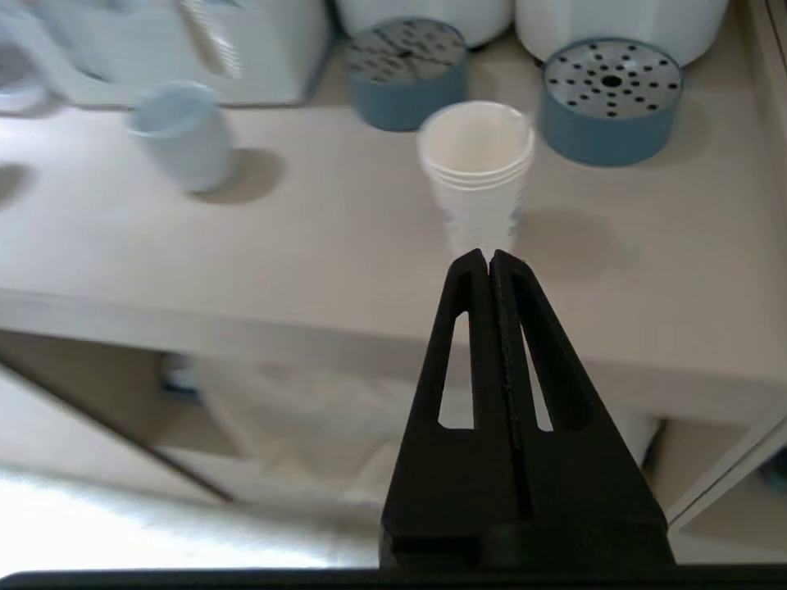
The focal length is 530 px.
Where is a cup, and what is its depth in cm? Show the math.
Position in the image: (178, 124)
Opposite edges: (158, 162), (219, 109)
Apparent span = √((219 − 158)² + (162 − 109)²) = 81 px
Physical span ≈ 7.1 cm
Distance from the camera = focal length × physical span / apparent span = 530 × 7.1 / 81 = 46.5 cm
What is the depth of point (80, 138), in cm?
57.1
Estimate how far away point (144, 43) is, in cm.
52.5
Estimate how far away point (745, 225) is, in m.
0.413
